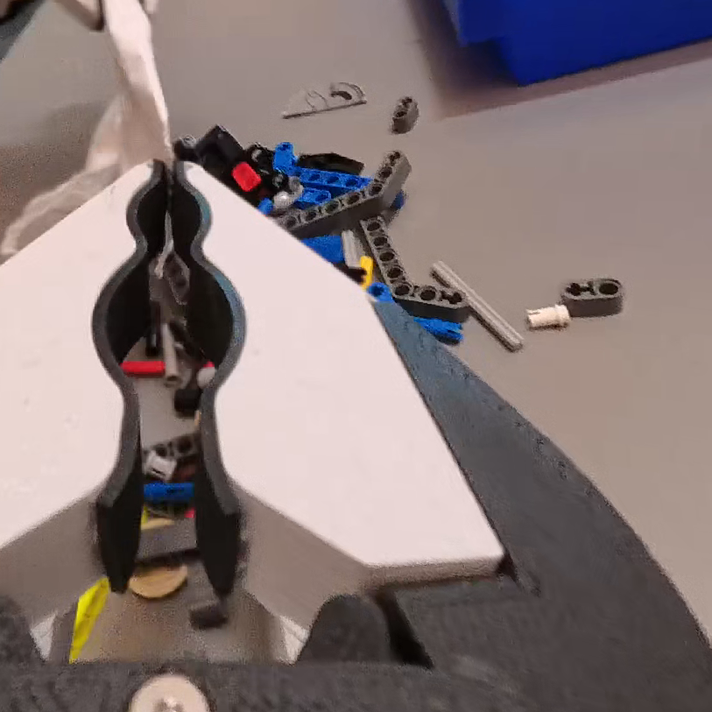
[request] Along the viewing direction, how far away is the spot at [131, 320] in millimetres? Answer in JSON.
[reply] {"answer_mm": 102}
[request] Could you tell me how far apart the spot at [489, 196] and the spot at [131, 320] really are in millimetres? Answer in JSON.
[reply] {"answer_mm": 184}
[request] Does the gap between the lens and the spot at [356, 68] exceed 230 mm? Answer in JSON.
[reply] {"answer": true}
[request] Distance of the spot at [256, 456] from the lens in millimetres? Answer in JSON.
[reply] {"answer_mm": 76}
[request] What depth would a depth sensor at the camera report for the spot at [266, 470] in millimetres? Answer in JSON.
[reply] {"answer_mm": 75}
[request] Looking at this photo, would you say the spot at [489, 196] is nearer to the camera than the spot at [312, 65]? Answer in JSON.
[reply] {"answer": true}
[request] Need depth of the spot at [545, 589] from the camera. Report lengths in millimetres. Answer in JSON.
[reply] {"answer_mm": 73}
